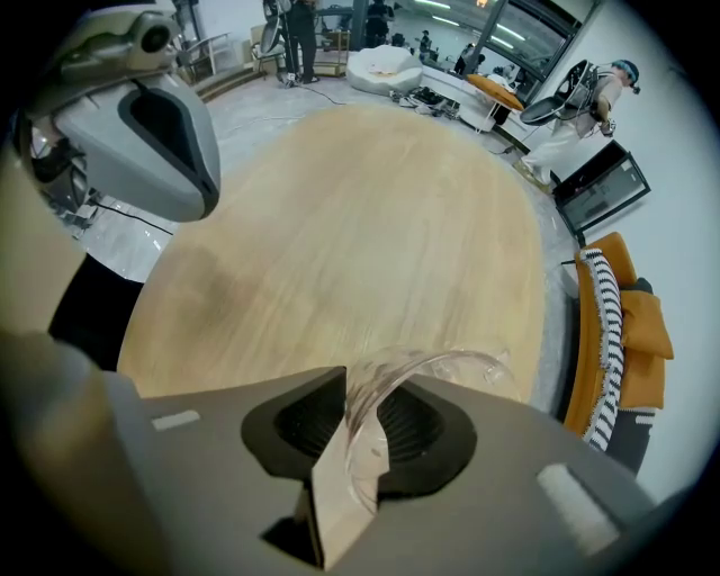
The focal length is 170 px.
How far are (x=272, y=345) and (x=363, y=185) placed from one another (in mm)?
184

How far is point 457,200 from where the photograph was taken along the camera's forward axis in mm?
186

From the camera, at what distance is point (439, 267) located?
0.154 m

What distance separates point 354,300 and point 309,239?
0.229 feet

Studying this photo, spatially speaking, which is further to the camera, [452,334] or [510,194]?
[510,194]

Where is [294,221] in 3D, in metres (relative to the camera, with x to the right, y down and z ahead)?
(-0.064, -0.060, 0.152)

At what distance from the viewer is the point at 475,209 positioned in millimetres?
186

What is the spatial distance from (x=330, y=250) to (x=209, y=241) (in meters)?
0.124

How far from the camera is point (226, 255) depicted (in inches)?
5.18

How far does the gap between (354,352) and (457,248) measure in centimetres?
14.4

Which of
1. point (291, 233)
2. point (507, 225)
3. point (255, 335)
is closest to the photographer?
point (255, 335)

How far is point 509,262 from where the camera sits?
0.166m

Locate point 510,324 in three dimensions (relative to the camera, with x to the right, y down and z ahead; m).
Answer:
(0.157, 0.044, 0.143)

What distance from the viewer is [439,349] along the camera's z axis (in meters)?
0.130

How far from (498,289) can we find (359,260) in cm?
15.2

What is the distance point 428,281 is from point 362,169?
0.508 feet

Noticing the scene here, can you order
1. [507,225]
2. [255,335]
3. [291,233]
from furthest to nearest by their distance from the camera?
[507,225] → [291,233] → [255,335]

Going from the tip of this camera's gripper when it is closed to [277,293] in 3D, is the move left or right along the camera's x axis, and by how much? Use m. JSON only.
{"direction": "left", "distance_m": 0.060}

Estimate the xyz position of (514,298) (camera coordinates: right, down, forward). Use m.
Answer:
(0.173, 0.018, 0.152)

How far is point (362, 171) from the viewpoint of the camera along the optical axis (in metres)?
0.184

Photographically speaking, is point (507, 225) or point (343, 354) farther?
point (507, 225)

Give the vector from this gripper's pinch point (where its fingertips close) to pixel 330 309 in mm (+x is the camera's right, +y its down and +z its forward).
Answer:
(-17, -32, 24)

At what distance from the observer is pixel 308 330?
12.3 cm

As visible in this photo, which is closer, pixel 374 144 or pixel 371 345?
pixel 371 345

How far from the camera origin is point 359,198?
170 millimetres

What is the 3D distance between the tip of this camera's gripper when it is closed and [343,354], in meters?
0.016
